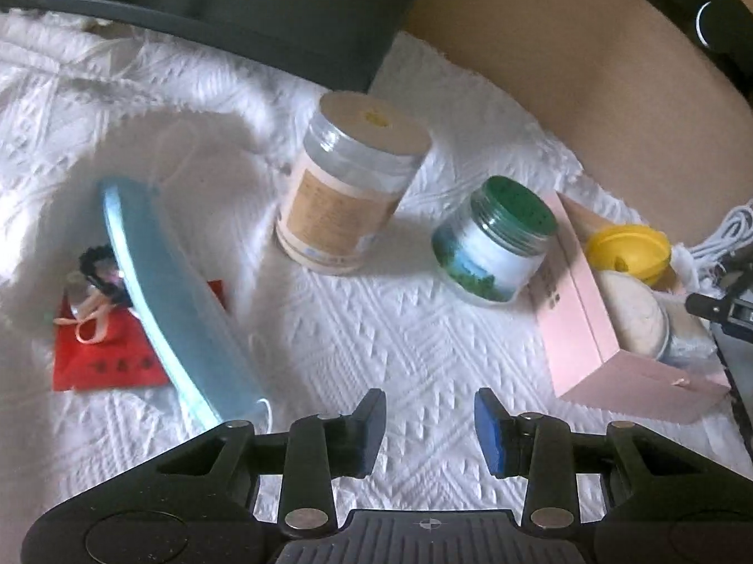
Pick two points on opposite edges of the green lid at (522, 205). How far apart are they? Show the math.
Real span: about 6.3 cm
Edge pixels: (490, 177), (553, 233)
Span in pixels = sqrt((553 - 490)^2 + (233 - 177)^2) = 84 px
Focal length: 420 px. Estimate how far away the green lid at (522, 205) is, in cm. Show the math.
Distance from the camera = focal length * real span / span in pixels = 420 * 6.3 / 84 = 31.5 cm
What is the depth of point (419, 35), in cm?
35.9
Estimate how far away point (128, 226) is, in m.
0.184
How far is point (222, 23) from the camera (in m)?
0.238
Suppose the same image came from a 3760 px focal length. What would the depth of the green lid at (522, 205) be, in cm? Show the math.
Distance from the camera = focal length * real span / span in pixels = 3760 * 6.3 / 84 = 282.0 cm
